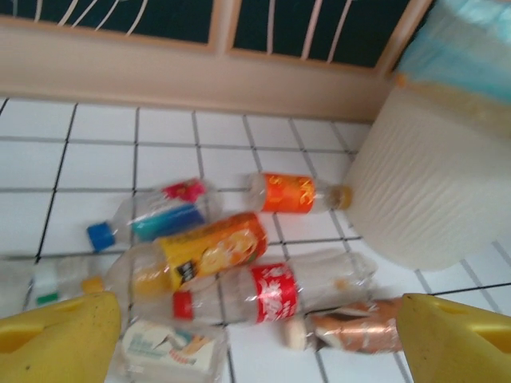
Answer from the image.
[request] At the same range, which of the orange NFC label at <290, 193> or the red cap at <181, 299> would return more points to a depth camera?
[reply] the orange NFC label
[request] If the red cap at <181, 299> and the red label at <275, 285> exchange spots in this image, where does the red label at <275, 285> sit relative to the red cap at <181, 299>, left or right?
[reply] left
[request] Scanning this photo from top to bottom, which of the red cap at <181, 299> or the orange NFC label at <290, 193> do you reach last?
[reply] the red cap
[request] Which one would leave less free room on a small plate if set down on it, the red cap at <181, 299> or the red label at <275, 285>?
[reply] the red label
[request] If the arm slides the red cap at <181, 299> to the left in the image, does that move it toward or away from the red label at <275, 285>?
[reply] away from
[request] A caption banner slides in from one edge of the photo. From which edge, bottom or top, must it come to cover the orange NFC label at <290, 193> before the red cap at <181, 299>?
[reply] top
